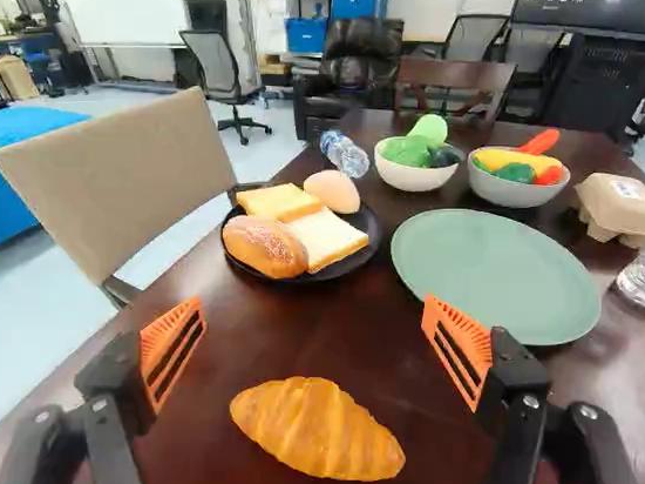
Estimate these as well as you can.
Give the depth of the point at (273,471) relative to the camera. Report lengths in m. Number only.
0.221
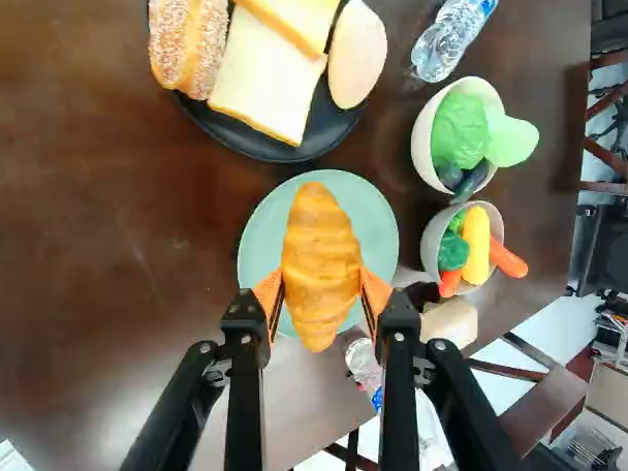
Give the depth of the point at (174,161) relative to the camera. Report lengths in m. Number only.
0.288
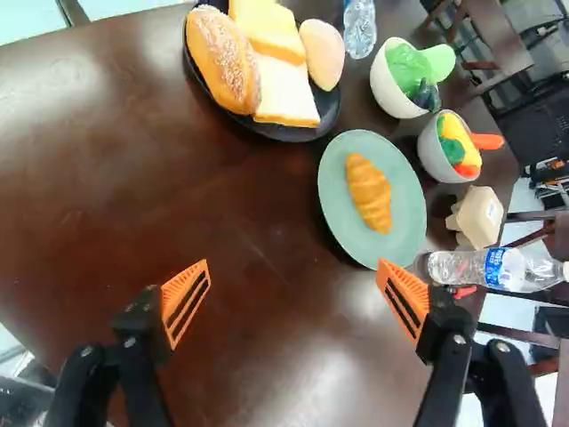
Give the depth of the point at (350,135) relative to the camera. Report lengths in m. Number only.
0.382
